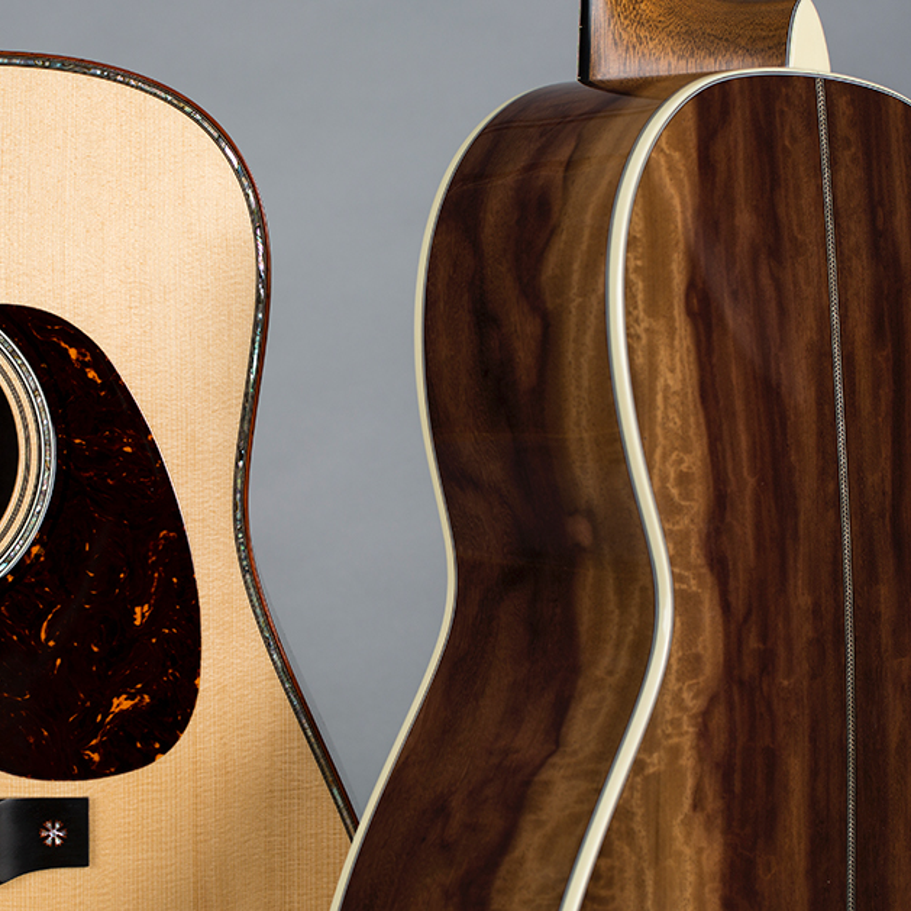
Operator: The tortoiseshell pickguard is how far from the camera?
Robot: 75.2 centimeters
